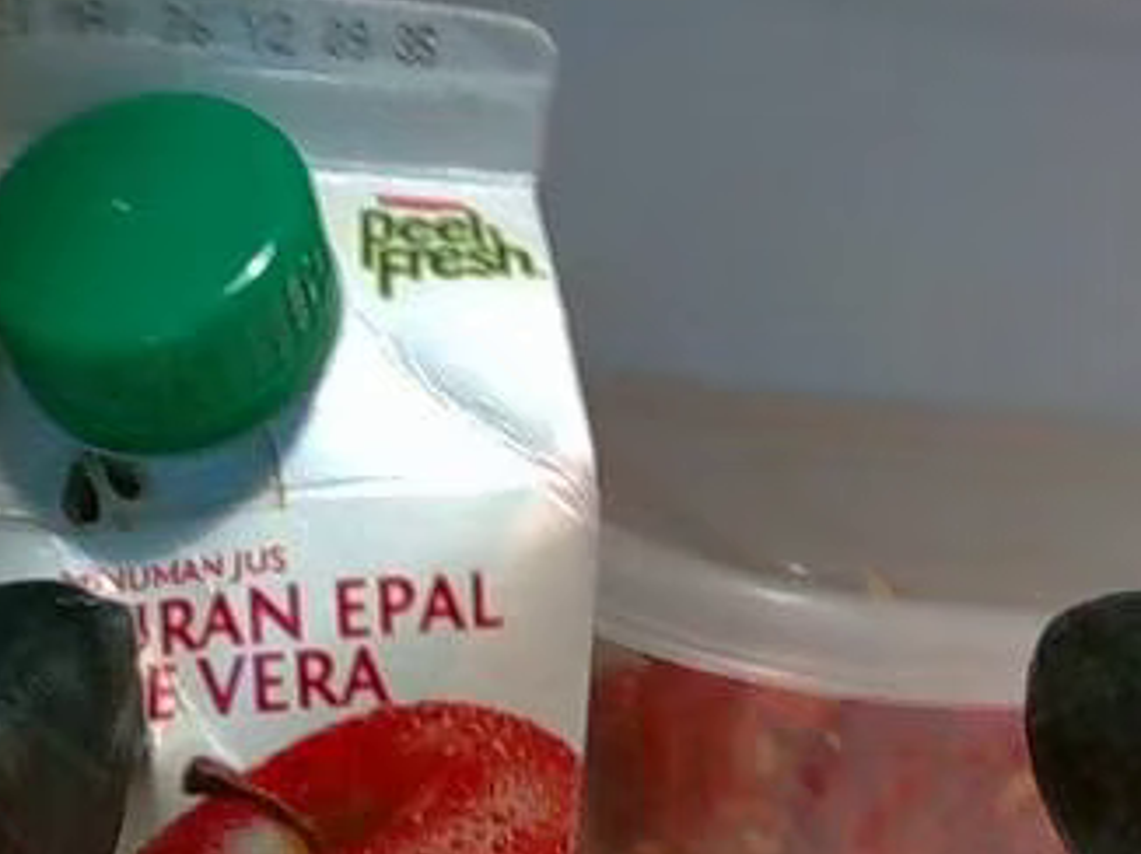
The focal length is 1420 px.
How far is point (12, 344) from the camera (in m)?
0.093
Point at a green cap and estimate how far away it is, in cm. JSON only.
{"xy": [152, 271], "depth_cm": 9.2}
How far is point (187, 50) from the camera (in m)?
0.107
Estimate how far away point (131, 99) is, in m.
0.097
